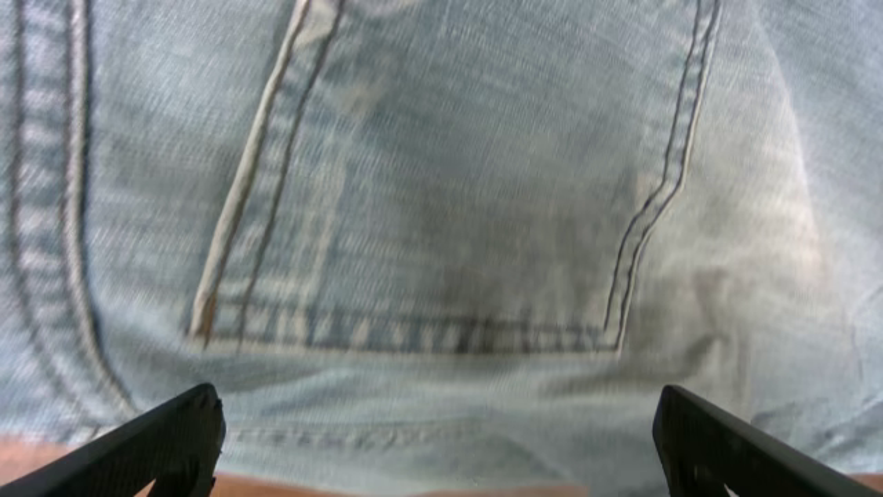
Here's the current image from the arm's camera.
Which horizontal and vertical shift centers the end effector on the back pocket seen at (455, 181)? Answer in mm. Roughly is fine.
5 right; 28 up
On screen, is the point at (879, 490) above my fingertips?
no
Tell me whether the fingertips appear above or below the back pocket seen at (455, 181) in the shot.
below
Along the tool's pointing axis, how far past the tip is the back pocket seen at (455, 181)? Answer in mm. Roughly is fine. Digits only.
70
